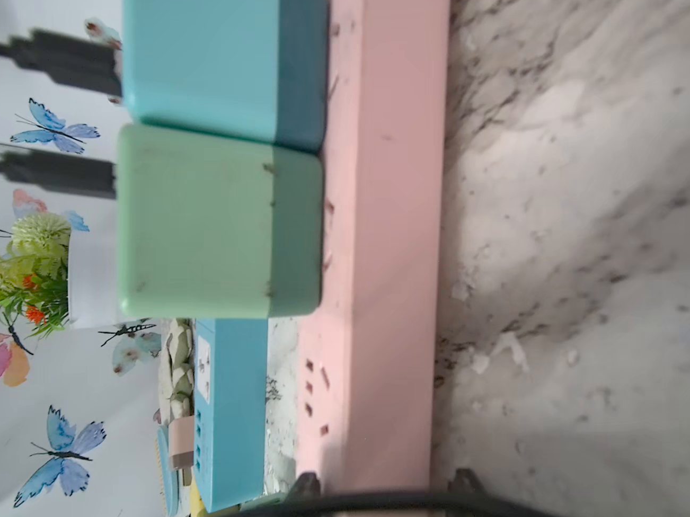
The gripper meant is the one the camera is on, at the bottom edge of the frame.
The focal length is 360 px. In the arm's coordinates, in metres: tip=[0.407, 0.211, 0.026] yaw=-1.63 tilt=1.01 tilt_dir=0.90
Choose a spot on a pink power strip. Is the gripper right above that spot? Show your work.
Pink power strip: pixel (368, 332)
Going straight down, the gripper lands at: (378, 495)
Gap right in the image ≈ 0.011 m, after correcting for the viewing angle (in raw pixels, the point is left of the landing spot)
Gap up in the image ≈ 0.041 m
Image right, in the arm's axes = (cos(yaw), sin(yaw)) = (cos(-1.63), sin(-1.63)) = (-0.059, -0.998)
Image up, in the arm's axes = (-sin(yaw), cos(yaw)) = (0.998, -0.059)
Move = gap right · image right + gap up · image up = 0.011 · (-0.059, -0.998) + 0.041 · (0.998, -0.059) = (0.040, -0.013) m
Goal = tip + move = (0.407, 0.211) + (0.040, -0.013) = (0.447, 0.198) m
Length of the move = √(0.040² + (-0.013)²) = 0.042 m
Lined up (within 0.02 m)? 0.042 ≥ 0.02, so no
